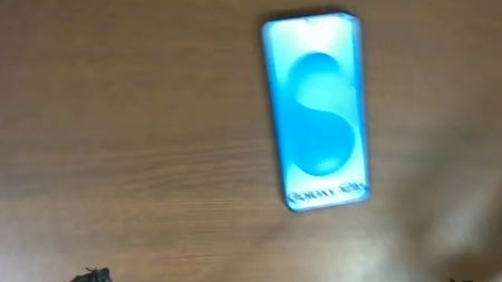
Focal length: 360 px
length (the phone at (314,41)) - 6.3 inches
